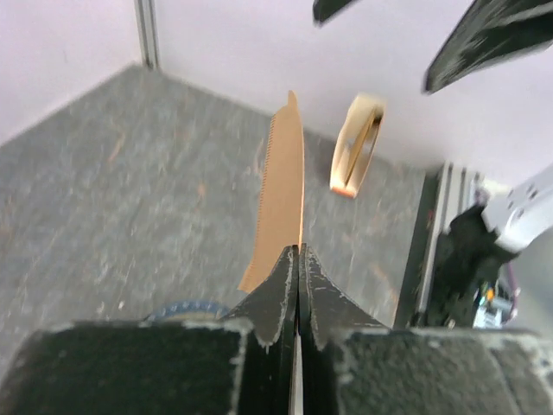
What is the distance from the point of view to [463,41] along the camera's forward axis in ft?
0.55

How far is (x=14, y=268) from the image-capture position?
0.52 m

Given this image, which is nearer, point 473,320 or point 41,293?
point 41,293

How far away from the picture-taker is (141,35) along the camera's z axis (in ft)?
2.85

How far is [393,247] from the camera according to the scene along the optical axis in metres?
0.62

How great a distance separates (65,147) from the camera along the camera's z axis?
2.218ft

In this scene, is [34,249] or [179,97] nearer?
[34,249]

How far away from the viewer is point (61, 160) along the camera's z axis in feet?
2.15

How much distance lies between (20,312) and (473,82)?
789 millimetres

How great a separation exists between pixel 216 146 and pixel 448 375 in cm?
72.5

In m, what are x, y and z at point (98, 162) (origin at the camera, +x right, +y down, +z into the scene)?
(-0.304, -0.077, 0.664)

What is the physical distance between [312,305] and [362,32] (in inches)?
27.92

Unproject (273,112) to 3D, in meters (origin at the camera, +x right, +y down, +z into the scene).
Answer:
(-0.005, -0.211, 0.837)

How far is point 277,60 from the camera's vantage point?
31.23 inches

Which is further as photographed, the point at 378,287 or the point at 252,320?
the point at 378,287

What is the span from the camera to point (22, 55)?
2.094ft

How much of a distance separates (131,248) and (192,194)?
134 mm
